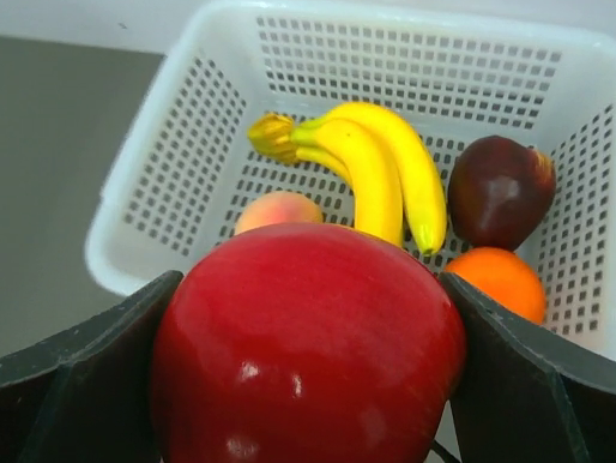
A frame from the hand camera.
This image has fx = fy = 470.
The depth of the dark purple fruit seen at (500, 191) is 33 cm.
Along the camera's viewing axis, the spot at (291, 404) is 9 cm out.
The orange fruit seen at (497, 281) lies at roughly 31 cm from the camera.
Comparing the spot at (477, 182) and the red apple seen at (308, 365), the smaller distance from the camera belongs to the red apple seen at (308, 365).
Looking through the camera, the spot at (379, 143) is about 36 cm away.
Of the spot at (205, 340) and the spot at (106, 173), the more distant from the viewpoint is the spot at (106, 173).
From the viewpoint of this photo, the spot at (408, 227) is 37 cm away.
